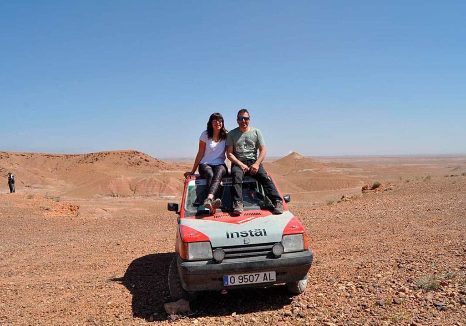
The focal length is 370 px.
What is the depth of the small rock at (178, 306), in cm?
455.9
